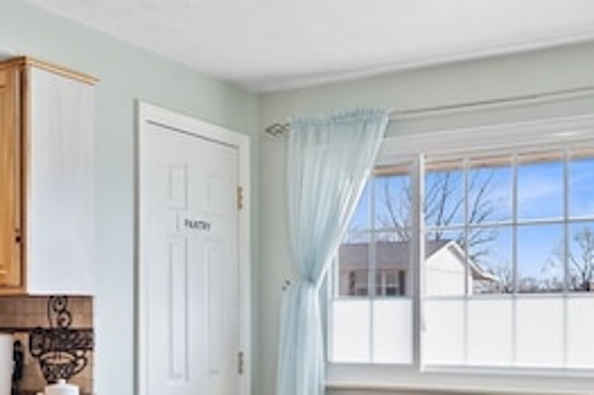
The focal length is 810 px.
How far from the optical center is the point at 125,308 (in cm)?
344

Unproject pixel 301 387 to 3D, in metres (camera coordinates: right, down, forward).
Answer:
(0.02, 0.91, 3.81)

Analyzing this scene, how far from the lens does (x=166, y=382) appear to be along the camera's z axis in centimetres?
358

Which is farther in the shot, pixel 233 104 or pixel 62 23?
pixel 233 104

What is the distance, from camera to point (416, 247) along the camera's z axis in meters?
3.83

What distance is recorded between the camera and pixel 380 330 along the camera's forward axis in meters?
3.87

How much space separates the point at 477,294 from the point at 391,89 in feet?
3.46

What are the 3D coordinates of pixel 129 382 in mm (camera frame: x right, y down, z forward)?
(-705, 785, 3402)

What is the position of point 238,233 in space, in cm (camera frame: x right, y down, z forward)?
(-29, 19, 409)

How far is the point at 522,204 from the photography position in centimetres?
360

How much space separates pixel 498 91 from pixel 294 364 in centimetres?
158

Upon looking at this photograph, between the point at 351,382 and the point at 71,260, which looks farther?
the point at 351,382

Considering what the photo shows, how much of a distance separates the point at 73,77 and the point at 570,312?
88.9 inches

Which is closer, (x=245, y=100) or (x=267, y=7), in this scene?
(x=267, y=7)

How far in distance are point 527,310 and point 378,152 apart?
1.03 metres

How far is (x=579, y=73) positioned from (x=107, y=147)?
2.00 m

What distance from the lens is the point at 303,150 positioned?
13.3 feet

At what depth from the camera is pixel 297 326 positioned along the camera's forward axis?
3.91 meters

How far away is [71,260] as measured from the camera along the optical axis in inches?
125

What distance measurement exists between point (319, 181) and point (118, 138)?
993mm

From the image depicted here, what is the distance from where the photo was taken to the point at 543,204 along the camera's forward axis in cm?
355
